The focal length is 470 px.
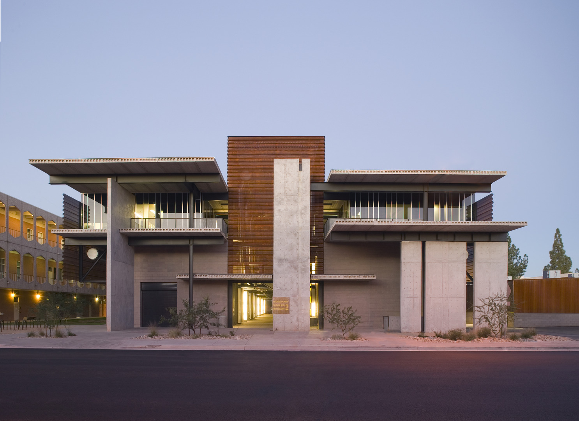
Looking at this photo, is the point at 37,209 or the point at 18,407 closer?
the point at 18,407

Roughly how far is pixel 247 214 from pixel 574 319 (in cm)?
2633

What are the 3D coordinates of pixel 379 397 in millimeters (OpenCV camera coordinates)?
(1970, 4107, 10328)

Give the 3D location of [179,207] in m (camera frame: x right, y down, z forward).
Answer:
(-7.90, -0.18, 33.66)

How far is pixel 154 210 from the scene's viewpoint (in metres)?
33.9

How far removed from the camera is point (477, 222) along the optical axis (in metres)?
28.4

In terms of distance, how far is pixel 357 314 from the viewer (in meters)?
32.3

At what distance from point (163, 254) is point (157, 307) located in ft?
12.2

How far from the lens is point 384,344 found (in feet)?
71.6

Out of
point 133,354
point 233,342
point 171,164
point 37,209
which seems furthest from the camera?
point 37,209

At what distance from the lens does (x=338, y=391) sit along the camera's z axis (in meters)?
11.0

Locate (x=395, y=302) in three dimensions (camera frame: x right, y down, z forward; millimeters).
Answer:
(7345, 6371, 32688)

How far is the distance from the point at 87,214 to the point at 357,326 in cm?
2070

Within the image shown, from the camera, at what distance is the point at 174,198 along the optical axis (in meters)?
33.8

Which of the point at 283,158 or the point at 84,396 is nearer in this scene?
the point at 84,396

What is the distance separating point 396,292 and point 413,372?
19.4 m

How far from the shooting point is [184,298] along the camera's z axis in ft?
108

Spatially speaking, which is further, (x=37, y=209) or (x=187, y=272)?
(x=37, y=209)

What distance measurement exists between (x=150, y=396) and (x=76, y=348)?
40.9ft

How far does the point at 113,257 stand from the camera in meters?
29.2

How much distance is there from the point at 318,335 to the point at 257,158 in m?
13.0

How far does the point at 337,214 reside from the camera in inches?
1468

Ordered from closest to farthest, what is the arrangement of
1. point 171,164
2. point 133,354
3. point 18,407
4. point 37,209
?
point 18,407, point 133,354, point 171,164, point 37,209
